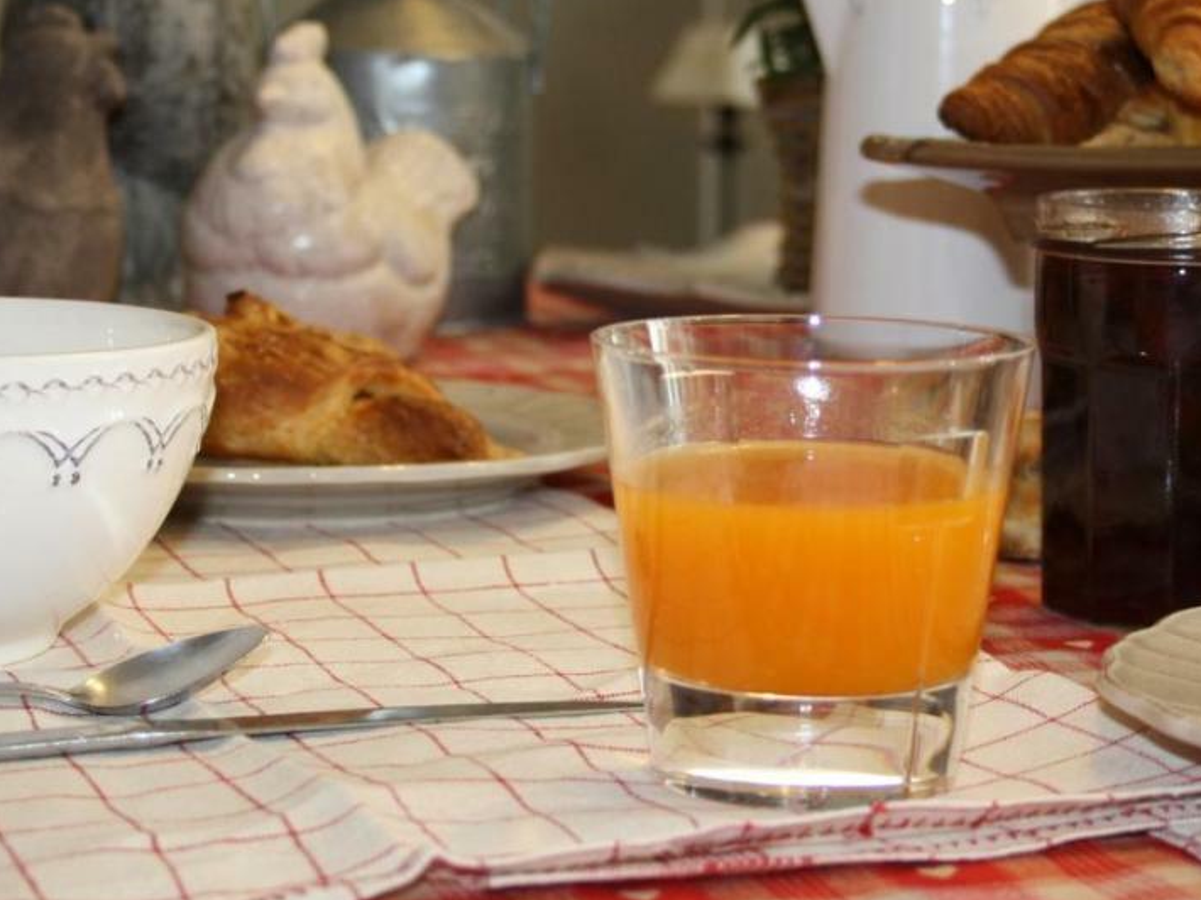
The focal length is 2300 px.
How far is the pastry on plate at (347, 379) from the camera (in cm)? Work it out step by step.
Edges: (208, 423), (495, 446)
Actual size ≈ 13.0 cm
Size in the image = sqrt((495 - 208)^2 + (446 - 423)^2) = 288 px
Distance from the camera = focal length * actual size / size in the image = 2300 * 13.0 / 288 = 103.8 cm
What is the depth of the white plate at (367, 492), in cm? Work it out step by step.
Edges: (212, 519), (596, 402)
Actual size ≈ 17.6 cm
Size in the image = sqrt((596 - 212)^2 + (519 - 402)^2) = 401 px
Distance from the camera = focal length * actual size / size in the image = 2300 * 17.6 / 401 = 100.9 cm
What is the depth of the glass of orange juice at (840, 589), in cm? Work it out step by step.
Edges: (813, 313), (813, 806)
Actual size ≈ 13.6 cm
Size in the image = 806 - 313 = 493 px
Distance from the camera = focal length * actual size / size in the image = 2300 * 13.6 / 493 = 63.4 cm
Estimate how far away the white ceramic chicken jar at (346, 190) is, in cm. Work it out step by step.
Edges: (326, 40), (186, 299)
Actual size ≈ 18.3 cm
Size in the image = sqrt((326 - 186)^2 + (299 - 40)^2) = 294 px
Distance from the camera = focal length * actual size / size in the image = 2300 * 18.3 / 294 = 143.2 cm
